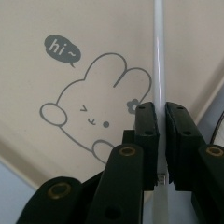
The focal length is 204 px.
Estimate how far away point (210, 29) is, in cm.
15.7
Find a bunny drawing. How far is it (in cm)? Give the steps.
Location: (98, 106)
Edges: (70, 138), (126, 62)
Size in pixels = sqrt((126 - 70)^2 + (138 - 62)^2) = 94 px
Actual size ≈ 6.9 cm
Depth = focal length * actual size / size in pixels = 204 * 6.9 / 94 = 15.0 cm
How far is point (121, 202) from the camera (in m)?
0.051
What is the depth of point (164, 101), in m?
0.112
